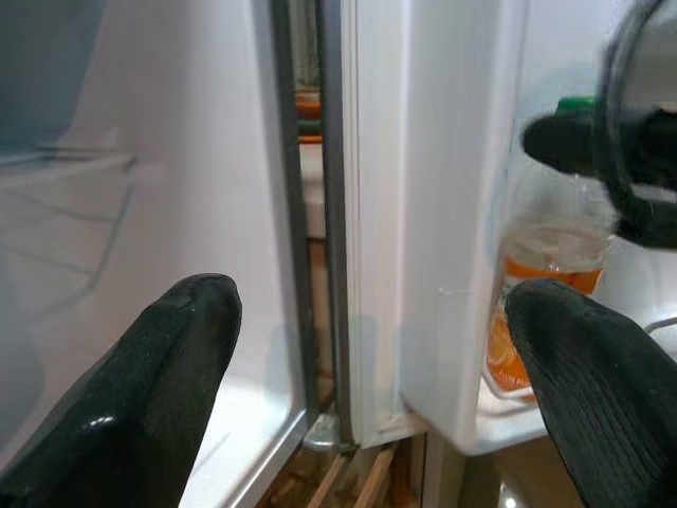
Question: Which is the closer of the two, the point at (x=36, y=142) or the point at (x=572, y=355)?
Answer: That would be the point at (x=572, y=355).

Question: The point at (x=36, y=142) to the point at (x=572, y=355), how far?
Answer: Estimated: 37.9 centimeters.

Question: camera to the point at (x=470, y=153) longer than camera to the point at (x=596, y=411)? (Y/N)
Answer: Y.

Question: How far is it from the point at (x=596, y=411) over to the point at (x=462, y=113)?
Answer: About 15.4 centimeters.

